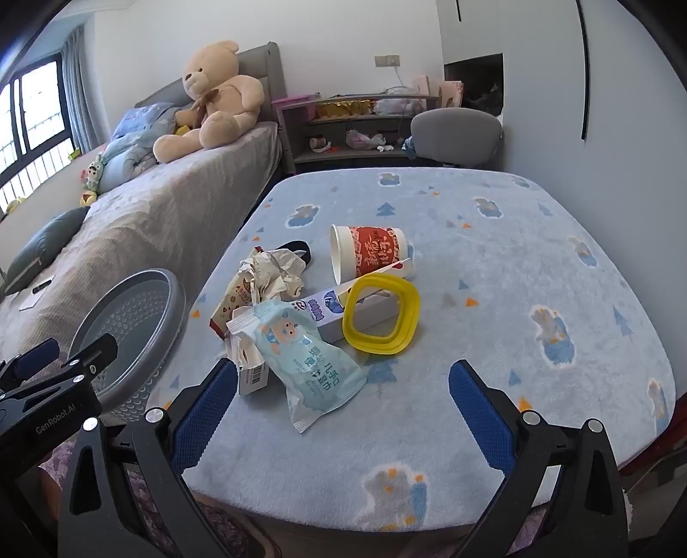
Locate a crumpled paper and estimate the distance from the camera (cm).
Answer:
[275,268], 27.3 cm

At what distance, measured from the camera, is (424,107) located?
1263mm

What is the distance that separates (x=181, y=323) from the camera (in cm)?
29.7

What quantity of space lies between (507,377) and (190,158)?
1.33 meters

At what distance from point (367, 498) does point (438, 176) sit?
0.61m

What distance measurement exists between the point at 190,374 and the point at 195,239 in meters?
0.74

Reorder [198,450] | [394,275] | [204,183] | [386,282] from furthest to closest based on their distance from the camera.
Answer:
[204,183], [394,275], [386,282], [198,450]

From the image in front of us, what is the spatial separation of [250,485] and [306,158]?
1.41 m

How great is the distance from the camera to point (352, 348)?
25.3 centimetres

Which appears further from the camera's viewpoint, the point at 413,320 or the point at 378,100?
the point at 378,100

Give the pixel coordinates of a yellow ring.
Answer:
(381, 316)

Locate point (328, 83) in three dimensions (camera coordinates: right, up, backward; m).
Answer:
(-0.115, 1.466, -1.470)

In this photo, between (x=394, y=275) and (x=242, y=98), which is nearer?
(x=394, y=275)

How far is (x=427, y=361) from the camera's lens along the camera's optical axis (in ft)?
0.76

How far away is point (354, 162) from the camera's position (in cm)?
141.7

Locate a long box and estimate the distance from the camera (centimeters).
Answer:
(330, 309), 25.0 centimeters

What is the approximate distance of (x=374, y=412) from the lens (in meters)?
0.20

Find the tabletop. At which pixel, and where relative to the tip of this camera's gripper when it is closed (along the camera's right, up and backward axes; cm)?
[536,240], offset (31.9, 11.5, -21.9)

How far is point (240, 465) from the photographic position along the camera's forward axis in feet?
0.56

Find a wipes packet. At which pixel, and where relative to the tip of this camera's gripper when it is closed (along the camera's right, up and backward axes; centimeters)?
(301, 356), offset (-3.5, -1.8, -7.1)

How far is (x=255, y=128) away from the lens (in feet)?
4.31

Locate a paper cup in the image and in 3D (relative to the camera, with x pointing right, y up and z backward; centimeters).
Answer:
(369, 250), at (2.7, 4.0, -28.2)

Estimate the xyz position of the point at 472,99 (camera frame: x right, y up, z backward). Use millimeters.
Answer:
(770, 1125, -1140)
